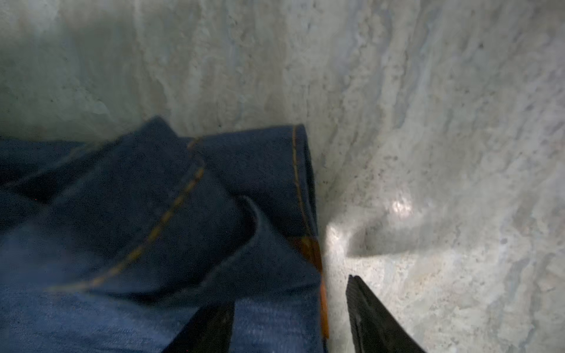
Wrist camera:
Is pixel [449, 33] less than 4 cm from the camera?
Nope.
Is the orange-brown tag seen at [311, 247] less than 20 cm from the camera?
Yep.
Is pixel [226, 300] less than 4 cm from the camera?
Nope.
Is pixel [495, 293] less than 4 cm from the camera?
Nope.
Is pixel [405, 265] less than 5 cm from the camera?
Nope.
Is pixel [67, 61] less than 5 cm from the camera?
Nope.
